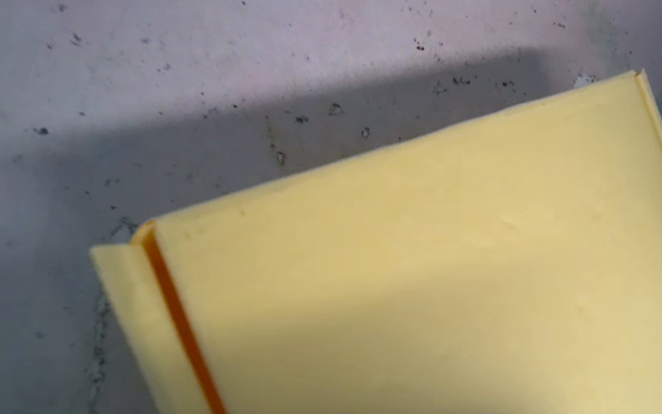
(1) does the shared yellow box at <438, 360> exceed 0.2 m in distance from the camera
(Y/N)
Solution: N
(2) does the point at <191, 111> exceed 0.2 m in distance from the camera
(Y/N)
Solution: N
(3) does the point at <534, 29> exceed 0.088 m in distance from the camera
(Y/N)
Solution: Y
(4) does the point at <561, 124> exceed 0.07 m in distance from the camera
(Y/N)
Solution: Y
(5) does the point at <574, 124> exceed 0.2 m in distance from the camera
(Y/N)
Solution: N
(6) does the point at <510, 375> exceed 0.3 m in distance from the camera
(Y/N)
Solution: N
